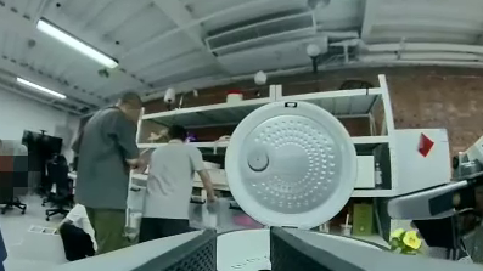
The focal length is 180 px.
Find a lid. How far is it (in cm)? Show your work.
Location: (288, 165)
Endpoints: (225, 160), (357, 168)
Size in pixels = sqrt((357 - 225)**2 + (168 - 160)**2) = 132 px
Actual size ~ 26.7 cm
Distance from the camera = focal length * actual size / size in pixels = 180 * 26.7 / 132 = 36.4 cm
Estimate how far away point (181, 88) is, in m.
3.07
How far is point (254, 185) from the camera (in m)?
0.36
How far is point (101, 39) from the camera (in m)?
2.13
